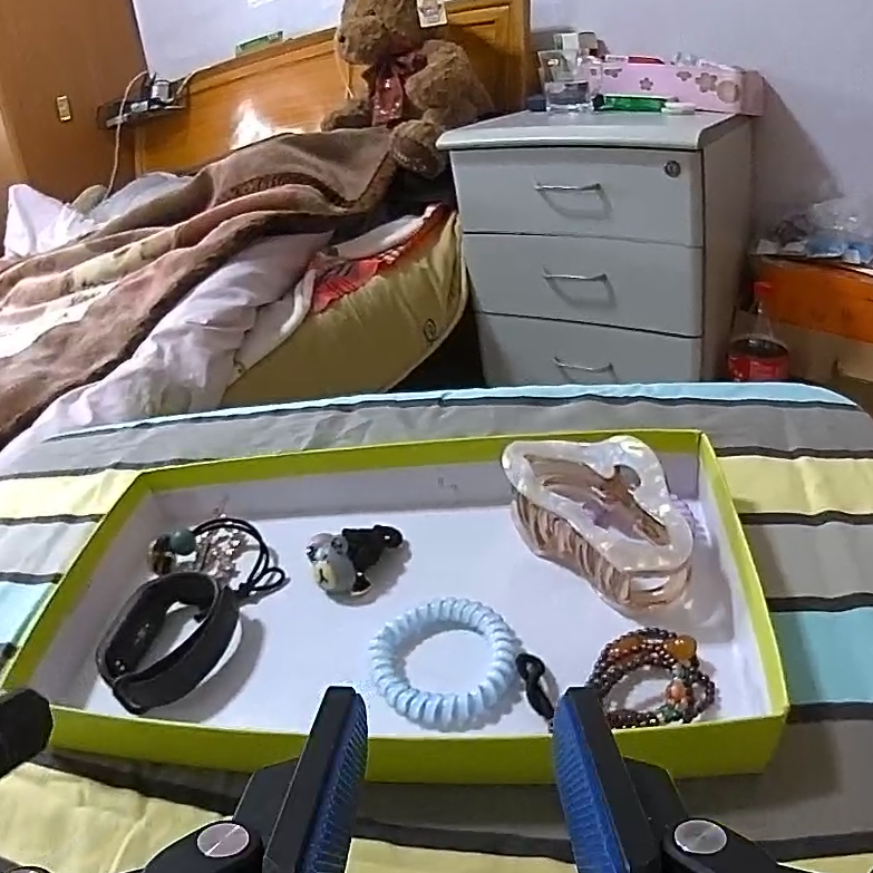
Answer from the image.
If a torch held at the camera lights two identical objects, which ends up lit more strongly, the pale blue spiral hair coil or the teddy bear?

The pale blue spiral hair coil

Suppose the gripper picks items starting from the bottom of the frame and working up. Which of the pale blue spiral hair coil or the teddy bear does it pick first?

The pale blue spiral hair coil

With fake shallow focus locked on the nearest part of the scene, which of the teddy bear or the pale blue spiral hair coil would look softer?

The teddy bear

